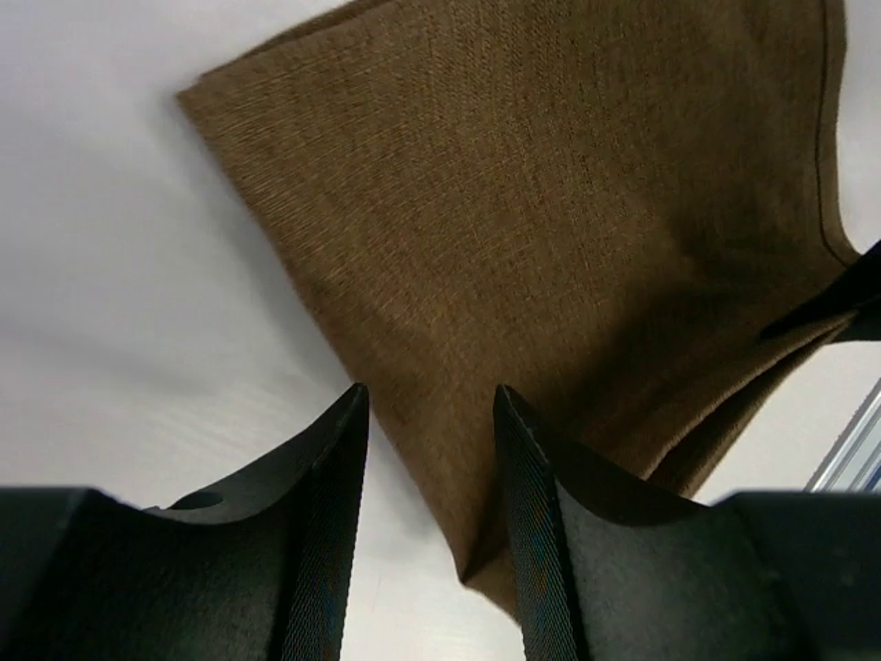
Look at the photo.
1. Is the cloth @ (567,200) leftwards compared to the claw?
Nope.
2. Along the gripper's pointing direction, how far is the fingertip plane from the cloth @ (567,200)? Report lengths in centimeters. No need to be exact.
8 cm.
